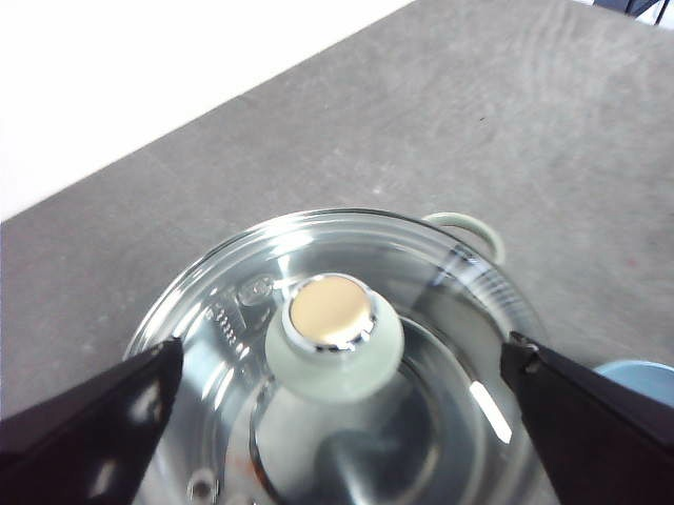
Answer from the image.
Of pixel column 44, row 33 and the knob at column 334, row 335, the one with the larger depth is pixel column 44, row 33.
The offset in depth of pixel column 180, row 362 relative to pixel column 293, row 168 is -46cm.
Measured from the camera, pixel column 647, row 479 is 8cm away.
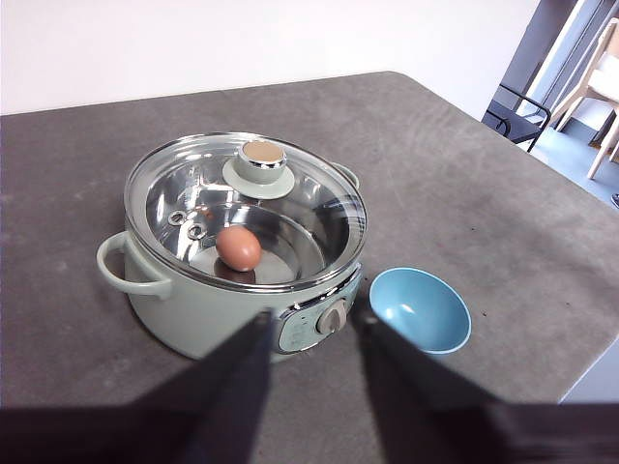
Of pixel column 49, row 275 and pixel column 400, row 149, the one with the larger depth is pixel column 400, row 149.
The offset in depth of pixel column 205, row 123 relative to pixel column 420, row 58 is -47cm.
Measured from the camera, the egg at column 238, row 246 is 47cm away.
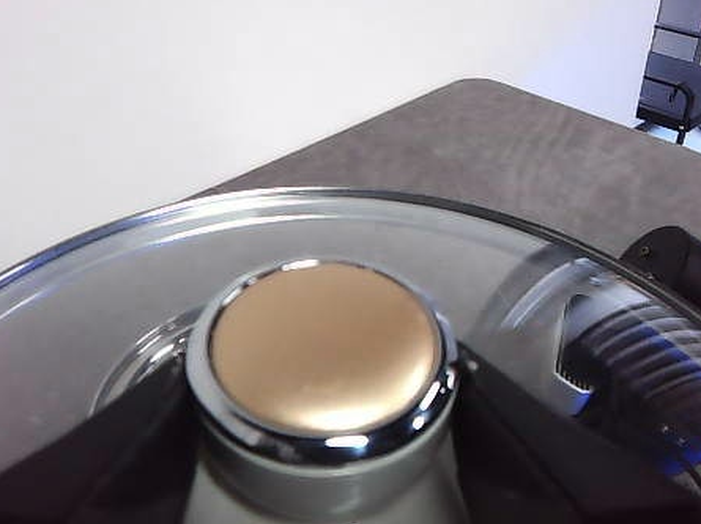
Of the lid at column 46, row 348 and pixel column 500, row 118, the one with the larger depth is pixel column 500, row 118.
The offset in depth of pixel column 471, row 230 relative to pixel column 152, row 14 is -60cm.
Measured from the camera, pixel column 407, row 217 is 20cm away.
